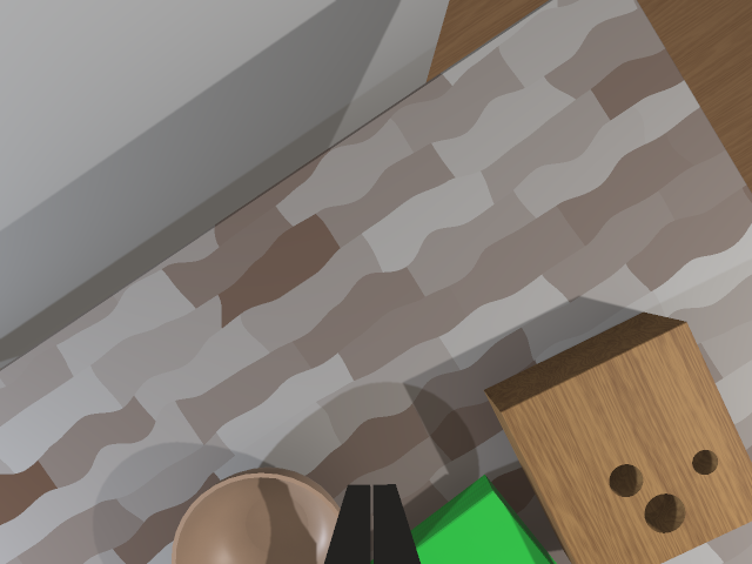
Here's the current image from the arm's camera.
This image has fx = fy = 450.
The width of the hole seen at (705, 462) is 0.017m.
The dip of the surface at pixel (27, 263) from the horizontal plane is 90°.
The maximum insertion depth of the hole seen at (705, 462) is 0.014m.
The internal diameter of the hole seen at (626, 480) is 0.023m.
